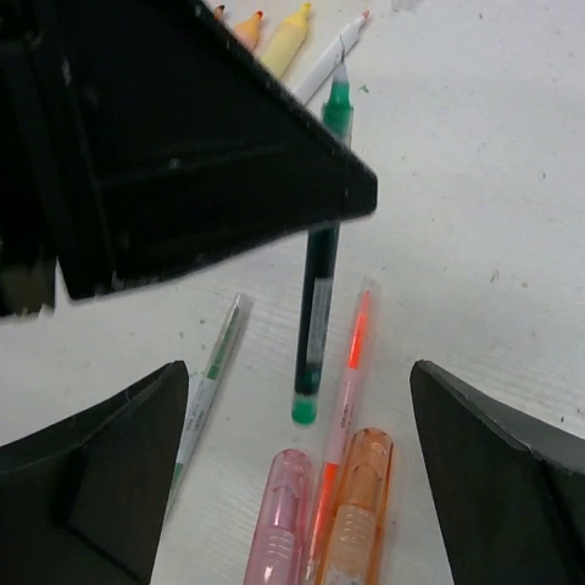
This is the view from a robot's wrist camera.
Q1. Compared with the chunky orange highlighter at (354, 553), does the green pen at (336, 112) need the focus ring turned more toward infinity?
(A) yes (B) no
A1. (B)

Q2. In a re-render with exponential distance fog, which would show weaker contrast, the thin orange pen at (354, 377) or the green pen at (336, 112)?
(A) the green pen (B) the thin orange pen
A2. (B)

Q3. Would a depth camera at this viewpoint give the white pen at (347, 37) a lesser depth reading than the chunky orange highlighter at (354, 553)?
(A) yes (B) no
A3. (B)

